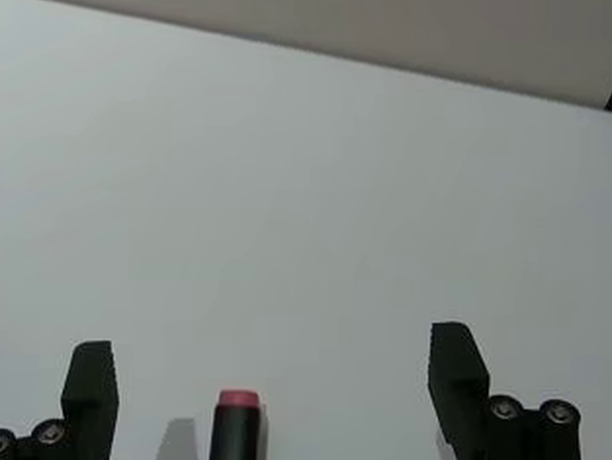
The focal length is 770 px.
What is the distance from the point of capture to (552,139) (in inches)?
11.81

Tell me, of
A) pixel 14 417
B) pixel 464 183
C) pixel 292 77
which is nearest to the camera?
pixel 14 417

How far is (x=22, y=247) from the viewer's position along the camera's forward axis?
27.1 cm

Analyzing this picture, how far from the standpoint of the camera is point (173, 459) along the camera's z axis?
9.29 inches

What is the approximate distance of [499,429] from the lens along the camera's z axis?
151mm

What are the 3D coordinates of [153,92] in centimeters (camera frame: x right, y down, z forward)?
(-6.3, -5.7, 31.1)

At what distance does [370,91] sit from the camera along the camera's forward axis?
12.30 inches

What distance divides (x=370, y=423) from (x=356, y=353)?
0.023m

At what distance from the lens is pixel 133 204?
282 millimetres

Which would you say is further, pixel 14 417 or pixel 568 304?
pixel 568 304

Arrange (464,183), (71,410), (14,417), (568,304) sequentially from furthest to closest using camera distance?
1. (464,183)
2. (568,304)
3. (14,417)
4. (71,410)

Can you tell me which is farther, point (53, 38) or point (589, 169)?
point (53, 38)

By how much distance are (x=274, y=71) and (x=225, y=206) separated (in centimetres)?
7.0

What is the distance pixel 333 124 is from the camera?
0.304m

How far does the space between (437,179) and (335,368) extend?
0.273 feet

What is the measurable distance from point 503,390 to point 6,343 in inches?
6.28

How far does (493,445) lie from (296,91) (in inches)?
7.58

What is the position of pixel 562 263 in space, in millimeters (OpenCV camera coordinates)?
(87, 11, 273)

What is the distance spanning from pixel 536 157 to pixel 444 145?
34 millimetres

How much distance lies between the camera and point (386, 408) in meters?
0.246

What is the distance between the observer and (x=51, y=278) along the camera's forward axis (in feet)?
0.870

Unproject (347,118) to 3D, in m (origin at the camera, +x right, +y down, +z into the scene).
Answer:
(0.016, -0.045, 0.305)

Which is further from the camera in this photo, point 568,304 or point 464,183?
point 464,183
